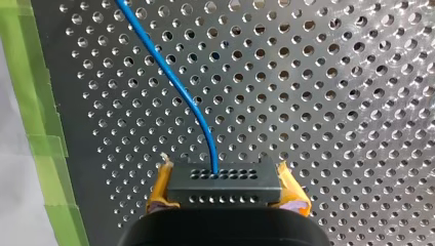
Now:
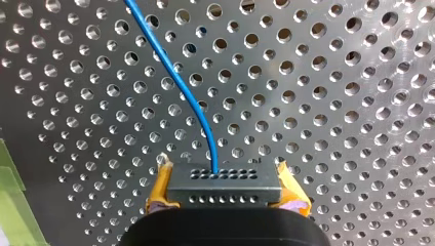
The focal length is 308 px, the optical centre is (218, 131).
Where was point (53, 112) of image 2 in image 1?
[107, 94]
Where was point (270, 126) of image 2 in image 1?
[277, 124]
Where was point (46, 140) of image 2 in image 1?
[96, 117]
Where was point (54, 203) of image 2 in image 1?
[91, 171]
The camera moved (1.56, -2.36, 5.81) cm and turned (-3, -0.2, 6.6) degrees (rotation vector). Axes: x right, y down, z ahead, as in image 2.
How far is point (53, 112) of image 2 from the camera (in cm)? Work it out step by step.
Same point in image 1: (107, 94)
Lens distortion: small
Without the rotation = (107, 94) rotated by (3, 0.2, -6.6) degrees = (103, 91)
Shift in x = 103 − 53 = 50 px
Pixels from centre = 103 − 218 = -115 px
Depth = (focal length × move right − pixels from centre × move ahead) / shift = (308 × 1.56 − (-115) × 5.81) / 50 = (480.48 − (-668.15)) / 50 = 1148.63 / 50 = 23.0 cm
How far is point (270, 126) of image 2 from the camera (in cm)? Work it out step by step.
Same point in image 1: (277, 124)
Lens distortion: small
Without the rotation = (277, 124) rotated by (3, 0.2, -6.6) degrees = (276, 101)
Shift in y = 101 − 126 = -25 px
Pixels from centre = 101 − 131 = -30 px
Depth = (focal length × move down − pixels from centre × move ahead) / shift = (308 × (-2.36) − (-30) × 5.81) / (-25) = (-726.88 − (-174.3)) / (-25) = -552.58 / (-25) = 22.1 cm
